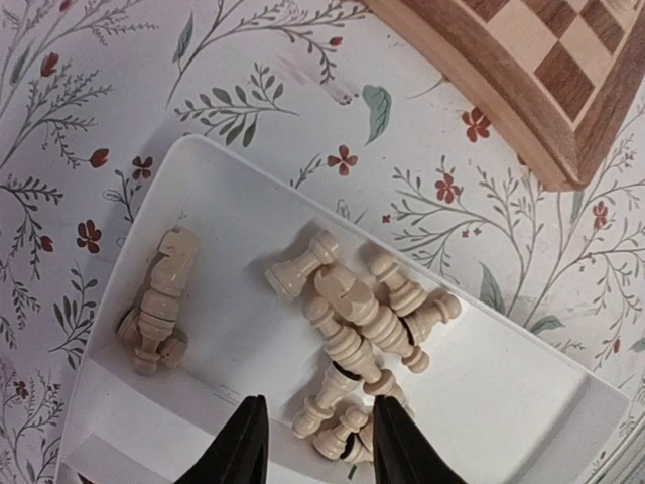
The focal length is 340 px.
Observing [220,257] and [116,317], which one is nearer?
[116,317]

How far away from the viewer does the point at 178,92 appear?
0.141 meters

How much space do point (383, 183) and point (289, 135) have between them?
0.046 metres

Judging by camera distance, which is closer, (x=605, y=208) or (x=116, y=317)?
(x=116, y=317)

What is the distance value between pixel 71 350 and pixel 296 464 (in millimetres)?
135

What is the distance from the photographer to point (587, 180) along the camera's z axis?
126 millimetres

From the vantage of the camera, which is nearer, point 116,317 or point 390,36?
point 116,317

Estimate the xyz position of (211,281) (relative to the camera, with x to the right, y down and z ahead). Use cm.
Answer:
(-4.8, 2.0, 14.6)

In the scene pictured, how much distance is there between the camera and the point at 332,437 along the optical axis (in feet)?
0.472

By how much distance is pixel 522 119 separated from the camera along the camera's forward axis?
12.4 cm

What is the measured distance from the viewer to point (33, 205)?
143 millimetres

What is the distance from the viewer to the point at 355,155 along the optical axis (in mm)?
146

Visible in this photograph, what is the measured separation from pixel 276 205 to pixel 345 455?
0.122 m

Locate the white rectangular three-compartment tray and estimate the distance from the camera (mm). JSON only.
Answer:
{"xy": [525, 404], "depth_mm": 158}

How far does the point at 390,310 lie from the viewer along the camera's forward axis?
5.54 inches

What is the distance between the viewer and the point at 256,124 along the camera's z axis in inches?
5.67

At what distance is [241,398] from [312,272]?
0.239ft

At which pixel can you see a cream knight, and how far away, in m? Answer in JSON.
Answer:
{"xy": [161, 296], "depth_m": 0.134}

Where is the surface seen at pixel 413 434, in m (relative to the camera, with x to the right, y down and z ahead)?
(0.022, 0.046, 0.070)
